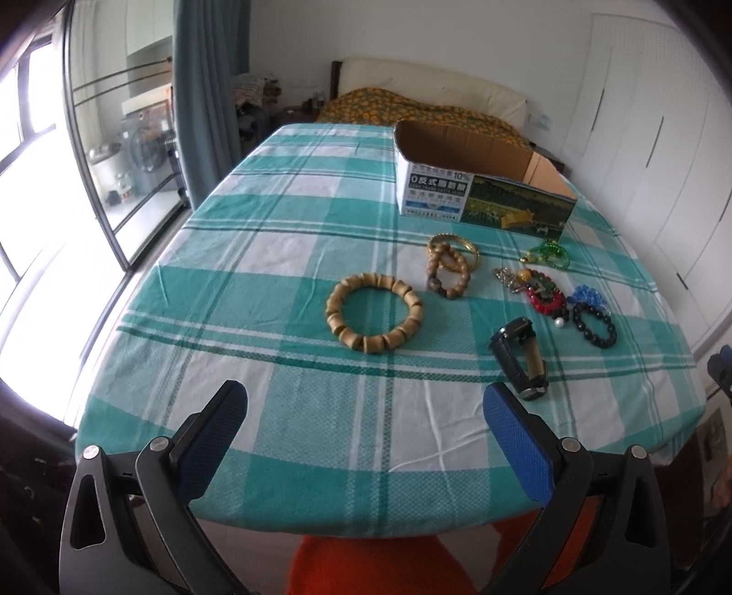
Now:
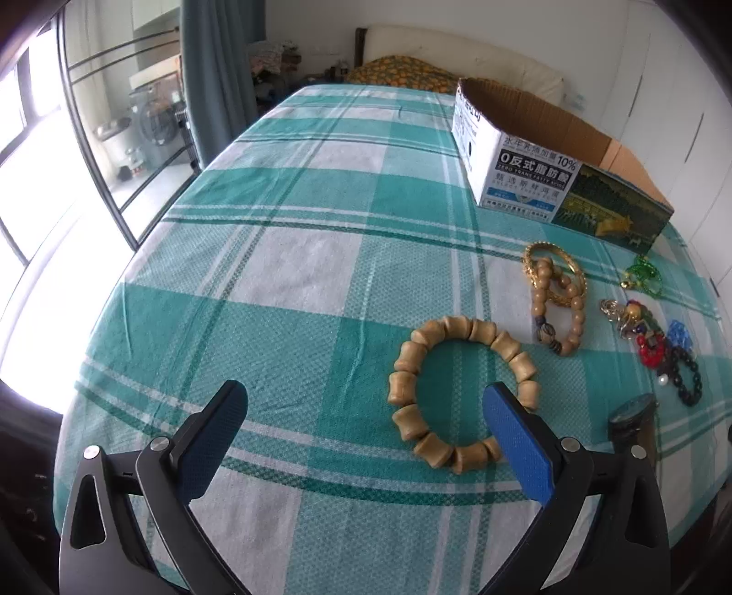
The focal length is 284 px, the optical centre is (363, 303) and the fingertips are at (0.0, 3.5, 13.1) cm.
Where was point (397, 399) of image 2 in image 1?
[329, 310]
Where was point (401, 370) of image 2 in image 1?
[333, 297]
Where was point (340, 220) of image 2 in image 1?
[305, 227]
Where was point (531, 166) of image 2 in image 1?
[434, 182]
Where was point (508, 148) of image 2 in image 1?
[415, 172]
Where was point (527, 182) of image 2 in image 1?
[434, 194]
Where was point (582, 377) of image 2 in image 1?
[467, 312]
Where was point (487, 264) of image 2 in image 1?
[399, 248]
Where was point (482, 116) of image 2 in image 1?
[399, 152]
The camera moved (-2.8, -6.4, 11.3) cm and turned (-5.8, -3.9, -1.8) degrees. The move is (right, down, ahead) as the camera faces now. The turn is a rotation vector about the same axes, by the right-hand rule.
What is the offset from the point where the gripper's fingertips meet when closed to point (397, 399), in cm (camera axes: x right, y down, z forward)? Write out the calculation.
In image 1: (329, 310)
Lens distortion: small
With the camera's turn undone = (329, 310) rotated by (5.8, 3.9, 1.8) degrees = (349, 280)
Shift in y = 280 - 399 = -119 px
Pixels from centre = 280 - 303 = -23 px
Depth = (focal length * move down - pixels from centre * move ahead) / shift = (284 * (-6.4) - (-23) * 11.3) / (-119) = (-1817.6 - (-259.9)) / (-119) = -1557.7 / (-119) = 13.1 cm
Right of the camera ≈ 1.7 cm
Down from the camera ≈ 4.7 cm
From the fingertips = (right, down, depth) - fingertips = (1.7, 4.7, 13.1) - (0.0, 3.5, 13.1) = (1.7, 1.2, 0.0) cm
Would the fingertips close on that exact spot? maybe
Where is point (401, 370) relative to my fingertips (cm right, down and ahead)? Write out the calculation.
In image 1: (333, 297)
Lens distortion: small
With the camera's turn undone = (333, 297) rotated by (5.8, 3.9, 1.8) degrees = (353, 268)
Shift in y = 268 - 370 = -102 px
Pixels from centre = 268 - 303 = -35 px
Depth = (focal length * move down - pixels from centre * move ahead) / shift = (284 * (-6.4) - (-35) * 11.3) / (-102) = (-1817.6 - (-395.5)) / (-102) = -1422.1 / (-102) = 13.9 cm
Right of the camera = (x - centre x) * depth / focal length = (401 - 363) * 13.9 / 284 = 1.9 cm
Down from the camera = (y - centre y) * depth / focal length = (370 - 303) * 13.9 / 284 = 3.3 cm
From the fingertips = (right, down, depth) - fingertips = (1.9, 3.3, 13.9) - (0.0, 3.5, 13.1) = (1.9, -0.2, 0.8) cm
Would the fingertips close on that exact spot? maybe
